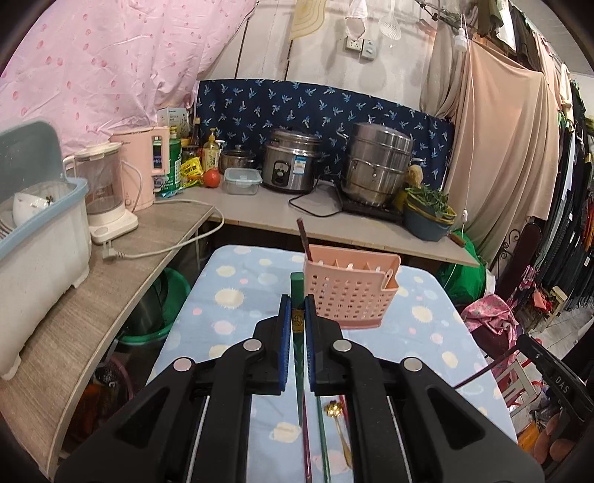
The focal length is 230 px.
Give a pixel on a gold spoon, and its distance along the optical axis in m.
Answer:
(336,412), 0.266 m

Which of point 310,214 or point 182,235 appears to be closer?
point 182,235

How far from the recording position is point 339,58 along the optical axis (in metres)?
0.960

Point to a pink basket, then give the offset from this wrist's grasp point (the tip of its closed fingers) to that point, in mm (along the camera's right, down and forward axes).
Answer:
(351, 293), offset (94, 57, 255)

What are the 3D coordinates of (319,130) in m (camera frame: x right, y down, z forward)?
(0.113, -0.572, 1.085)

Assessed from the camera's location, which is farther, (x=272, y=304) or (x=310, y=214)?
(x=310, y=214)

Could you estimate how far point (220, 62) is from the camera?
97.1 centimetres

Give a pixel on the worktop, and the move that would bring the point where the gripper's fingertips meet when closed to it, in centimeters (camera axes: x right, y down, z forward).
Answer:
(237, 297), offset (-12.7, 8.5, 33.4)

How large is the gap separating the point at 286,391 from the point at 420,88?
1557mm

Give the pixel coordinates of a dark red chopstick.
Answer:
(306, 438)

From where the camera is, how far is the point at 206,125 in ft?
3.586

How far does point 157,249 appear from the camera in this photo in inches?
17.23

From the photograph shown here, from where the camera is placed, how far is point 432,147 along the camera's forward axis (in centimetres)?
100.6

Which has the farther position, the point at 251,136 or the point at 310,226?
the point at 251,136

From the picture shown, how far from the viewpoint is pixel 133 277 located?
0.348 m

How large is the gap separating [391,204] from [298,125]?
614mm

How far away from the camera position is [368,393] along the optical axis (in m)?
0.048

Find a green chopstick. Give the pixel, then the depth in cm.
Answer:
(297,293), 11.1 cm

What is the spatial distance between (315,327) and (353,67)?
138.5cm

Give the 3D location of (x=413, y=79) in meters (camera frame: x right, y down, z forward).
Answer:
(0.691, -0.968, 0.982)

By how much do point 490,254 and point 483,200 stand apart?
35.0cm

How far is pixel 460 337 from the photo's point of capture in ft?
1.371
